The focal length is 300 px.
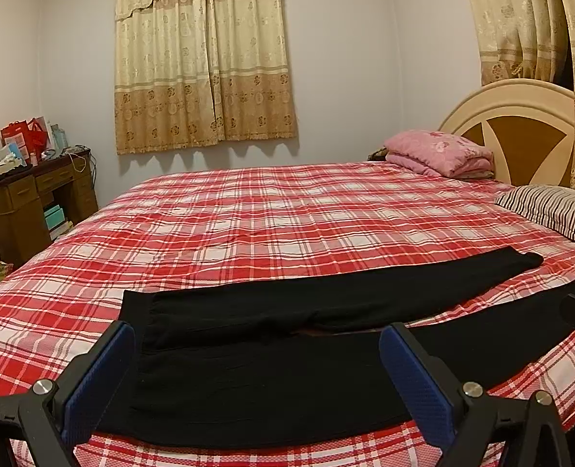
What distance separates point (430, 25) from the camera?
1569mm

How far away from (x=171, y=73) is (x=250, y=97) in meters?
0.68

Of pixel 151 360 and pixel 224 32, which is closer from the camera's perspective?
pixel 151 360

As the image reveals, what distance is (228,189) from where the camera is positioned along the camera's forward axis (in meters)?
1.14

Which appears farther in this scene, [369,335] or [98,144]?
[98,144]

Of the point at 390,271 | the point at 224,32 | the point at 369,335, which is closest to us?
the point at 369,335

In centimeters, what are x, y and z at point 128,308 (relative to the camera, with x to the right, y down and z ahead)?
(-25.0, 11.9, 41.3)

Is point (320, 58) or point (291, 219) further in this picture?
point (320, 58)

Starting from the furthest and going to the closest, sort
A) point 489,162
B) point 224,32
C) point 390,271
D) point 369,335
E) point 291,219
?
point 224,32 > point 489,162 > point 291,219 > point 390,271 > point 369,335

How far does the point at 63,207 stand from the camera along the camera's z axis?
1.93 meters

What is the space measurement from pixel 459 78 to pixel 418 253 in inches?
61.73

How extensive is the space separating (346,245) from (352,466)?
48.3cm

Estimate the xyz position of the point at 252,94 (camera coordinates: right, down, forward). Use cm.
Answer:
(-25.6, -111.3, 217.9)

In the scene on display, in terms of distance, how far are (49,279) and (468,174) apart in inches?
64.06

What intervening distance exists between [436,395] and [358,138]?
257.7cm

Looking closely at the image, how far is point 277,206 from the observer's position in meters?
0.94

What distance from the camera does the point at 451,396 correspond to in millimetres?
69

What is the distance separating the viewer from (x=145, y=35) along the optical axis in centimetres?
186.5

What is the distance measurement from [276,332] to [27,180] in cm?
198.0

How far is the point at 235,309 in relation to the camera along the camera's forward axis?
0.42 metres

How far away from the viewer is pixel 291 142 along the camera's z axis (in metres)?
2.41

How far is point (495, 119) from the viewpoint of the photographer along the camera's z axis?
1.22 metres

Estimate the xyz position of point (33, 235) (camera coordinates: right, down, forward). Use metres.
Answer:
(-1.639, 0.007, 1.411)
